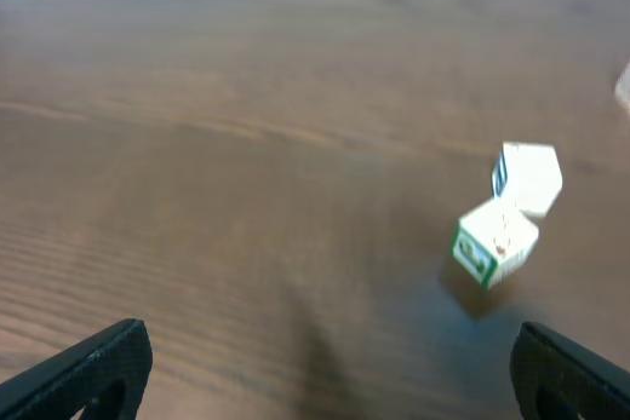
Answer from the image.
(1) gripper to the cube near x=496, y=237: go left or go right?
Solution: Right
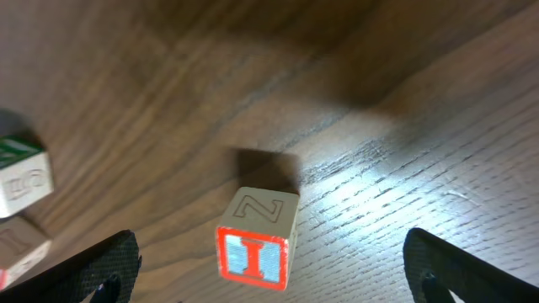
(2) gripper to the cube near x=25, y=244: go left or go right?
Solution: Left
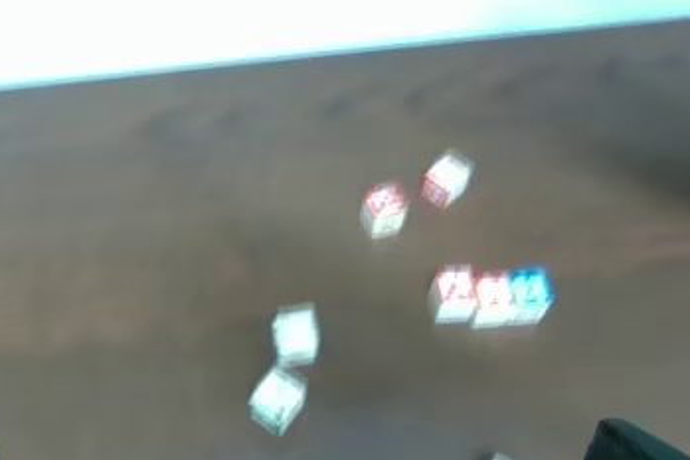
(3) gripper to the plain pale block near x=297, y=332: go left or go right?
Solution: Right
